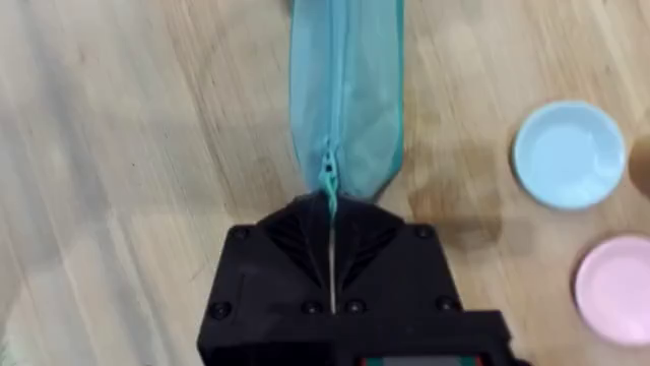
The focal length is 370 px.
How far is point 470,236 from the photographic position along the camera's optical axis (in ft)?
0.944

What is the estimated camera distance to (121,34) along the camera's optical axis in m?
0.304

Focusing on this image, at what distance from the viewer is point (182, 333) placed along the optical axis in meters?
0.300

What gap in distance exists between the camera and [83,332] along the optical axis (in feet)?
1.001

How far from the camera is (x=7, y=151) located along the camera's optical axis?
30.8 centimetres

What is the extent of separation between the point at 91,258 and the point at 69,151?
90 millimetres

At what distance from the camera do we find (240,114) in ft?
0.978

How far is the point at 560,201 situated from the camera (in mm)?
269

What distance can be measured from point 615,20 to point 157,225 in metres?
0.392

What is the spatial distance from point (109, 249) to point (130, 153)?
81 mm

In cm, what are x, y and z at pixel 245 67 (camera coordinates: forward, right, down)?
(29.8, -6.8, -8.9)

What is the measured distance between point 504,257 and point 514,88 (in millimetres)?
131

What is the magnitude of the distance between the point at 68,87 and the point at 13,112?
5.1 cm

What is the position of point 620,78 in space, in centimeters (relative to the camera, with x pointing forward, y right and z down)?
(28.3, 22.2, -7.6)

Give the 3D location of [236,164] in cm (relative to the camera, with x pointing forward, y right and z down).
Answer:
(29.8, -7.5, -1.1)

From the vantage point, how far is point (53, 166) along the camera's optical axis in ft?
1.005

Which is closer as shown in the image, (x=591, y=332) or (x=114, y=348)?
(x=591, y=332)

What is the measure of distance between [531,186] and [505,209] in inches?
1.06

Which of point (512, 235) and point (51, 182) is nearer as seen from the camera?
point (512, 235)

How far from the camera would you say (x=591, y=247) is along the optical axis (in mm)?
282
